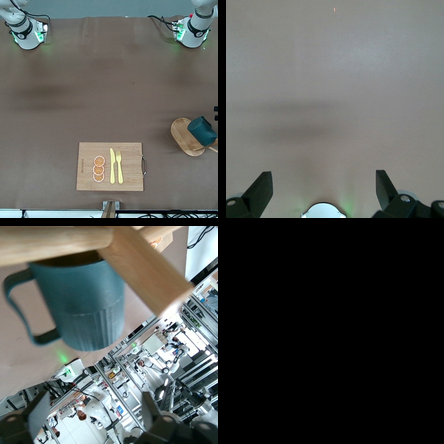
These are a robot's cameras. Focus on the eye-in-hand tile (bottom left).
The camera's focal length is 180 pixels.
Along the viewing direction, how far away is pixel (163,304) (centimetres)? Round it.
I'd estimate 9 centimetres.
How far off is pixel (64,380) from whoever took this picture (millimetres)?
The camera is 1247 millimetres from pixel (64,380).
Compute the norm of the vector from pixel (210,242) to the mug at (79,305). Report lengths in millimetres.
Looks like 1222 millimetres.
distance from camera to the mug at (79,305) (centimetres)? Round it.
Estimated at 13 centimetres.
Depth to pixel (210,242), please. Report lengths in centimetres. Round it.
Approximately 104 centimetres.
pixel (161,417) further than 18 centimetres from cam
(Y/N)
N.
